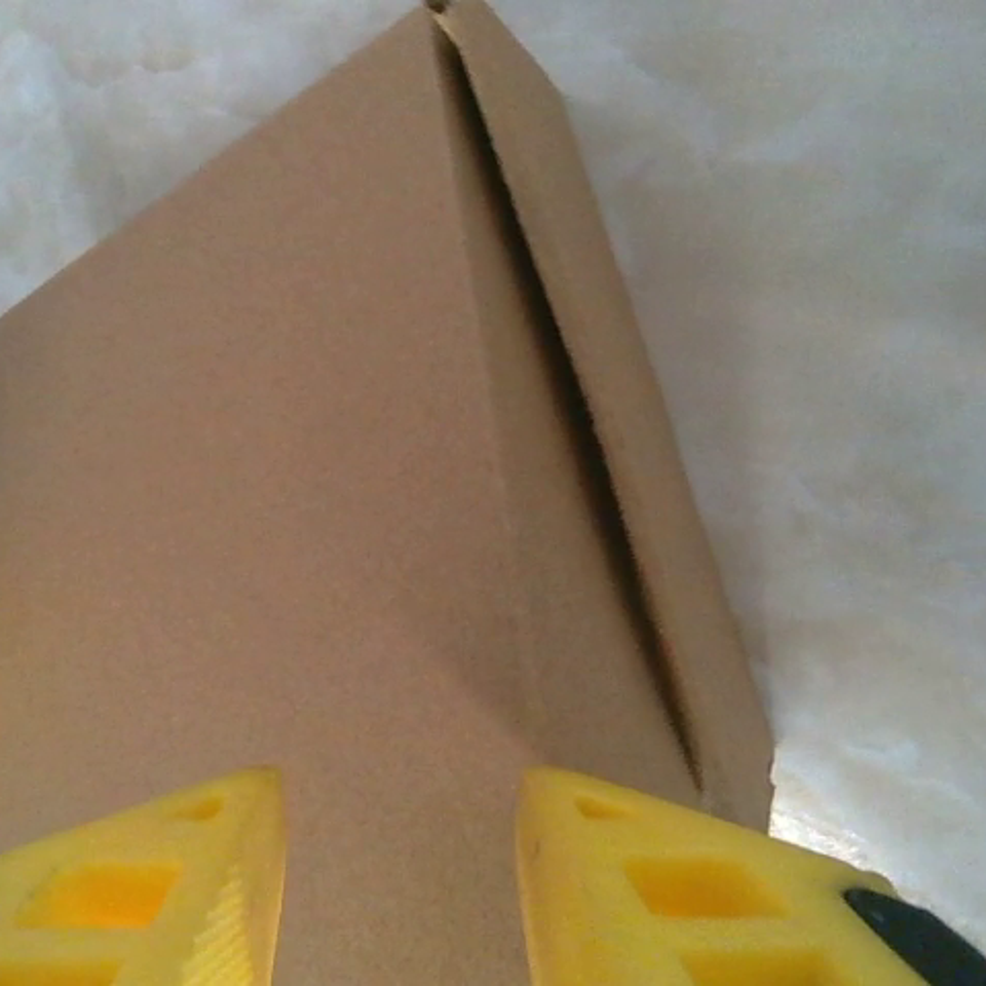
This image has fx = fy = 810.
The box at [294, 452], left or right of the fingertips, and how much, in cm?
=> left: 1.7 cm
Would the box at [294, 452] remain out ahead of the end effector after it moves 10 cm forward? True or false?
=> false
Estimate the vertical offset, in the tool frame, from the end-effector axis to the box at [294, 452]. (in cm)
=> up: 2.2 cm
